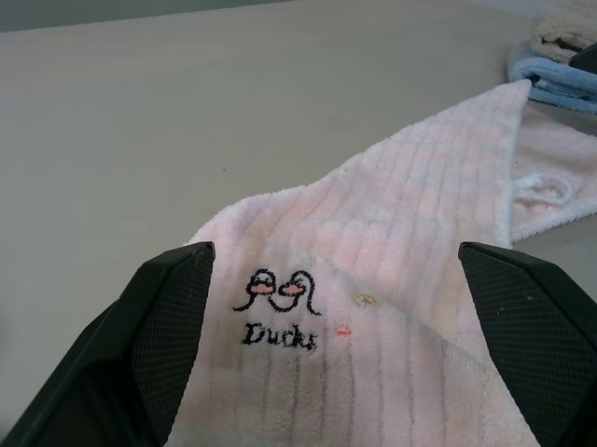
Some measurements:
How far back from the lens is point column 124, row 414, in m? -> It's 0.060 m away.
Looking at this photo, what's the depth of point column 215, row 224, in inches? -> Roughly 6.7 in.
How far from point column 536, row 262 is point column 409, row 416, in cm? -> About 7.1 cm.
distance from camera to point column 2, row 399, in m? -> I'd estimate 0.130 m.
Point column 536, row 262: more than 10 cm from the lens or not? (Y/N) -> N
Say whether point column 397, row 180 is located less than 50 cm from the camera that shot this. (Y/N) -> Y
